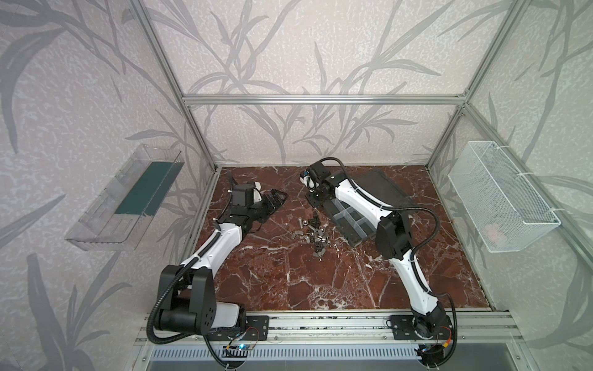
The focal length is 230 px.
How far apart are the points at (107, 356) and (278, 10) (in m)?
1.160
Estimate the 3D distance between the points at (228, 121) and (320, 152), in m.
0.483
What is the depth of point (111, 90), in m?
0.652
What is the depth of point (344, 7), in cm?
74.6
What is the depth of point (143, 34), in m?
0.760
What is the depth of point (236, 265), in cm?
89.5
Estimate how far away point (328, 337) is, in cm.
74.4
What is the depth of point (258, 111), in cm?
103.4
